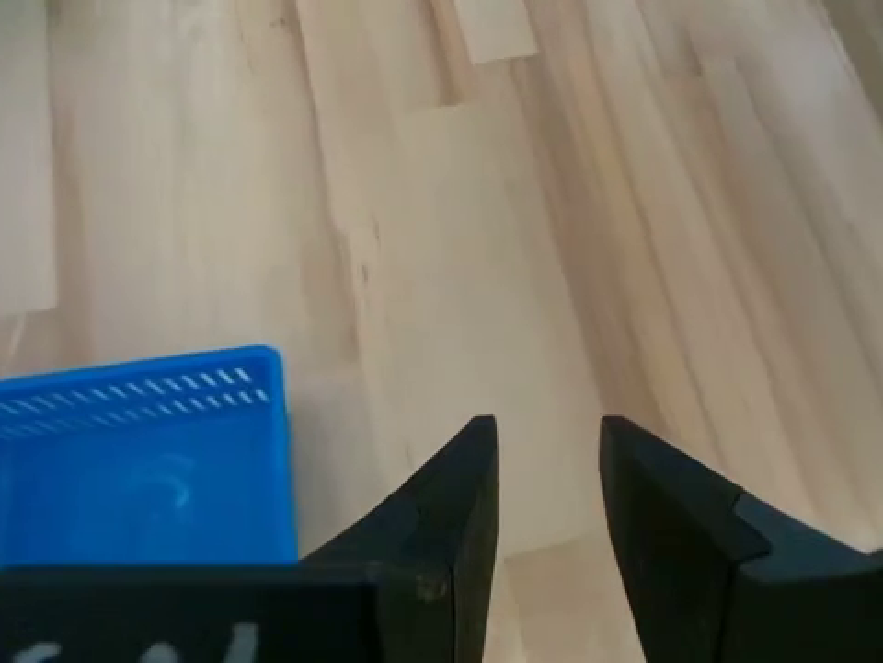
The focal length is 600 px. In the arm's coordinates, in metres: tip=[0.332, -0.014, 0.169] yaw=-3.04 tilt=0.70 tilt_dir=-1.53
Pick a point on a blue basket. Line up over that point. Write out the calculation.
Blue basket: at (118, 463)
Going straight down, the gripper lands at: (504, 503)
Gap right in the image ≈ -0.173 m
Gap up in the image ≈ 0.015 m
Image right, in the arm's axes = (cos(yaw), sin(yaw)) = (cos(-3.04), sin(-3.04)) = (-0.995, -0.101)
Image up, in the arm's axes = (-sin(yaw), cos(yaw)) = (0.101, -0.995)
Move = gap right × image right + gap up × image up = -0.173 × (-0.995, -0.101) + 0.015 × (0.101, -0.995) = (0.174, 0.003) m
Goal = tip + move = (0.332, -0.014) + (0.174, 0.003) = (0.506, -0.011) m
Length of the move = √(0.174² + 0.003²) = 0.174 m
Lined up before the move (within 0.02 m)? 0.174 ≥ 0.02, so no
